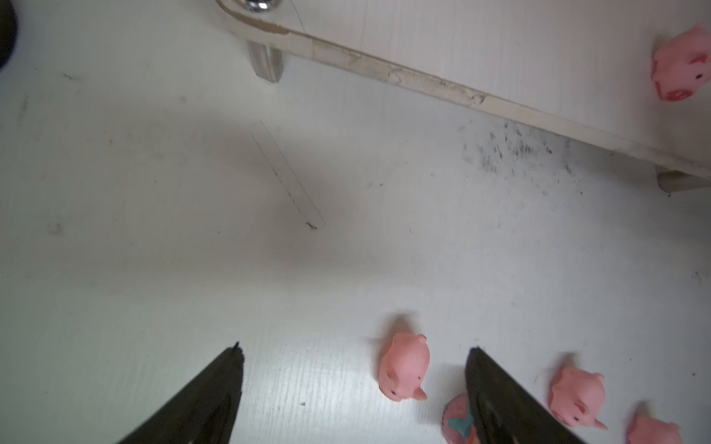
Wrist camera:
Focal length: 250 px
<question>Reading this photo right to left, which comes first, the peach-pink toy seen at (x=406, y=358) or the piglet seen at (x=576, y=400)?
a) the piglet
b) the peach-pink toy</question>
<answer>a)</answer>
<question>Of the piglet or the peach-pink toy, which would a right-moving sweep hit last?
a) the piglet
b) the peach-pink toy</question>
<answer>a)</answer>
